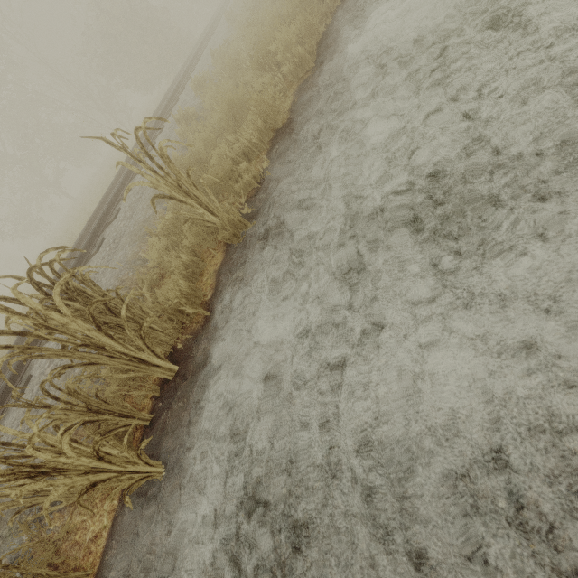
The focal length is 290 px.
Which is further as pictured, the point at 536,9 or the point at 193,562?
the point at 536,9

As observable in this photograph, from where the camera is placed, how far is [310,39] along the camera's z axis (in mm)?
4926

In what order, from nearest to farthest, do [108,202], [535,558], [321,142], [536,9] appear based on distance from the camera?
1. [535,558]
2. [536,9]
3. [321,142]
4. [108,202]

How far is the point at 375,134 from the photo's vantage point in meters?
3.19

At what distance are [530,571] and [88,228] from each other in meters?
9.90

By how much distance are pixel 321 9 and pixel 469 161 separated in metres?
5.77

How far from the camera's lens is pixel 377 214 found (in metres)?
2.59

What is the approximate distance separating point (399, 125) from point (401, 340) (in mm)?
2328

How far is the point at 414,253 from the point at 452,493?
1.50 metres

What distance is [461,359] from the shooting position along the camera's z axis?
1675 mm

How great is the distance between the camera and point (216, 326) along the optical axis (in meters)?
3.25

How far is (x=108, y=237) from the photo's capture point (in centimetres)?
609

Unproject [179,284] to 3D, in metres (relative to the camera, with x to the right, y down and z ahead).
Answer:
(-1.26, -0.05, 3.31)

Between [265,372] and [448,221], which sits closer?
[448,221]

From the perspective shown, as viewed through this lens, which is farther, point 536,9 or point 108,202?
point 108,202

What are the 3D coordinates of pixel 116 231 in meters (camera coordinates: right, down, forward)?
(-3.62, -1.21, 6.08)

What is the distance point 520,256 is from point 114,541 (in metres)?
3.99

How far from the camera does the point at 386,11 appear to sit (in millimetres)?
4441

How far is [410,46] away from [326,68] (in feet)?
5.45

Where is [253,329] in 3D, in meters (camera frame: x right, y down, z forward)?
(-0.36, 0.40, 2.89)

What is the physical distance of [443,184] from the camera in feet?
7.55

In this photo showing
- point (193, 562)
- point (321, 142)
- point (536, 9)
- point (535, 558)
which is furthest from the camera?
point (321, 142)

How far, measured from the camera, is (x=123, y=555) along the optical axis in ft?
8.17
